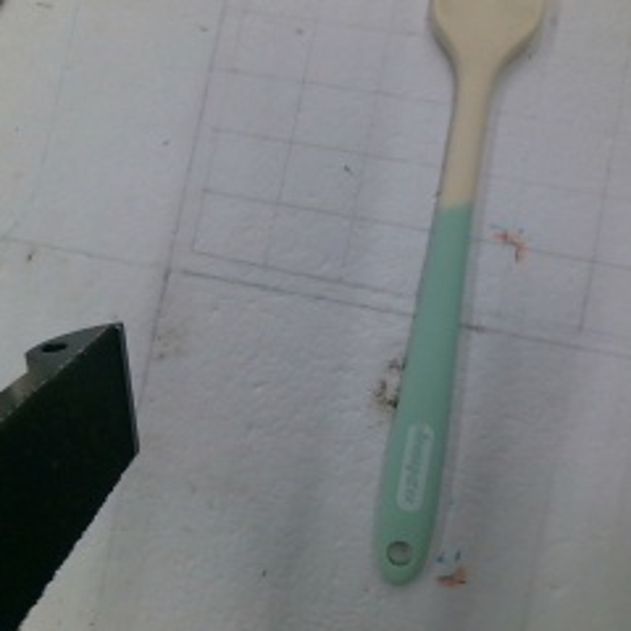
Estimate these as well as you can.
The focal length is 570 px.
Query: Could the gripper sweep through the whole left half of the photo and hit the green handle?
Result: no
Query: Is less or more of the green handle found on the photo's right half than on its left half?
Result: more
